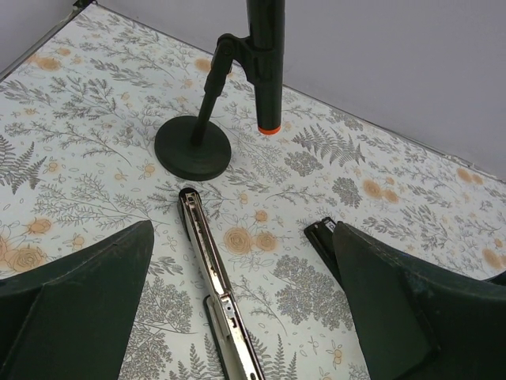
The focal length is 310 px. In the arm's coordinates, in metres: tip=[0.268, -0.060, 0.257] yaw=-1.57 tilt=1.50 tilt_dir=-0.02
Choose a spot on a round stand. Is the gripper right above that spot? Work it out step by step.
Round stand: pixel (202, 162)
Where the gripper would land: (166, 328)
Gap right in the picture ≈ 0.014 m
Gap up in the picture ≈ 0.221 m
Picture right, in the arm's axes = (cos(yaw), sin(yaw)) = (cos(-1.57), sin(-1.57)) = (0.001, -1.000)
Picture up, in the arm's axes = (-sin(yaw), cos(yaw)) = (1.000, 0.001)
Move = gap right * picture right + gap up * picture up = 0.014 * (0.001, -1.000) + 0.221 * (1.000, 0.001) = (0.221, -0.014) m
New position = tip + move = (0.268, -0.060) + (0.221, -0.014) = (0.489, -0.074) m
Distance to move = sqrt(0.221^2 + (-0.014)^2) = 0.221 m
Lined up (within 0.02 m)? 0.221 >= 0.02, so no
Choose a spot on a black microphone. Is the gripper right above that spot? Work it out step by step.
Black microphone: pixel (266, 13)
Where the gripper would land: (166, 328)
Gap right in the picture ≈ 0.018 m
Gap up in the picture ≈ 0.231 m
Picture right, in the arm's axes = (cos(yaw), sin(yaw)) = (cos(-1.57), sin(-1.57)) = (0.001, -1.000)
Picture up, in the arm's axes = (-sin(yaw), cos(yaw)) = (1.000, 0.001)
Move = gap right * picture right + gap up * picture up = 0.018 * (0.001, -1.000) + 0.231 * (1.000, 0.001) = (0.231, -0.018) m
New position = tip + move = (0.268, -0.060) + (0.231, -0.018) = (0.499, -0.078) m
Distance to move = sqrt(0.231^2 + (-0.018)^2) = 0.232 m
Lined up (within 0.02 m)? 0.232 >= 0.02, so no
